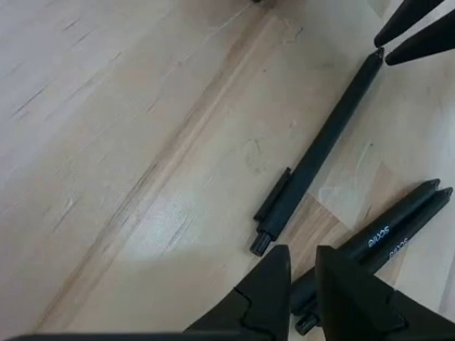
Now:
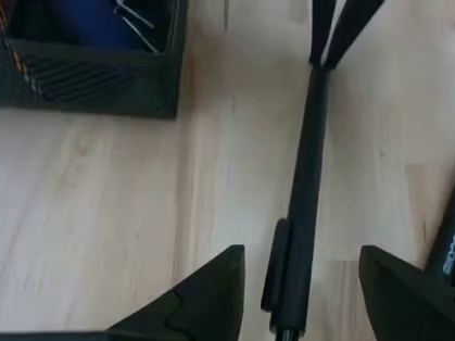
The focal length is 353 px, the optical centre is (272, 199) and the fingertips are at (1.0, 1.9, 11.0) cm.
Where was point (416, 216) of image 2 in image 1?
[368, 200]
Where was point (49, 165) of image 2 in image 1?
out of view
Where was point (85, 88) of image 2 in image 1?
out of view
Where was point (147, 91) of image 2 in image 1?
out of view
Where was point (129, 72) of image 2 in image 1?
out of view
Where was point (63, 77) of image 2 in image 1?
out of view
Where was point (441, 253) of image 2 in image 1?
[372, 231]
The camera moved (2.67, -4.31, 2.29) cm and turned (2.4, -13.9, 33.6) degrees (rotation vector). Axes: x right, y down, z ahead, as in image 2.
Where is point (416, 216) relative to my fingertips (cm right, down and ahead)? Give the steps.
Match in image 1: (368, 200)
Lens distortion: small
Corrected for the turn = (368, 200) rotated by (-2.4, 13.9, -33.6) degrees = (450, 130)
Parallax in y = 130 - 216 = -86 px
Pixels from centre = 130 - 199 = -69 px
Depth = (focal length * move down - pixels from centre * move ahead) / parallax = (353 * (-4.31) - (-69) * 2.29) / (-86) = (-1521.43 - (-158.01)) / (-86) = -1363.42 / (-86) = 15.9 cm
Right of the camera = (x - centre x) * depth / focal length = (416 - 272) * 15.9 / 353 = 6.5 cm
Down from the camera = (y - centre y) * depth / focal length = (216 - 199) * 15.9 / 353 = 0.8 cm
Offset = (right, down, depth) - fingertips = (6.5, 0.8, 15.9) - (1.0, 1.9, 11.0) = (5.5, -1.1, 4.9) cm
Between the fingers? no
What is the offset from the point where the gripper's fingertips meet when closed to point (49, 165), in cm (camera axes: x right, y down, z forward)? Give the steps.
Match in image 1: out of view, so can't triangulate
Estimated depth ≈ 13.8 cm
Right of the camera = (x - centre x) * depth / focal length = (49 - 272) * 13.8 / 353 = -8.7 cm
Down from the camera = (y - centre y) * depth / focal length = (165 - 199) * 13.8 / 353 = -1.3 cm
Offset = (right, down, depth) - fingertips = (-8.7, -1.3, 13.8) - (1.0, 1.9, 11.0) = (-9.7, -3.2, 2.8) cm
Between the fingers? no
